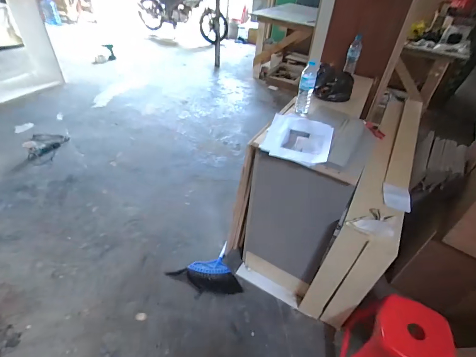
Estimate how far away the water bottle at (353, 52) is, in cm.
160.8
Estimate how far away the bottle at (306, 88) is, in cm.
125.4
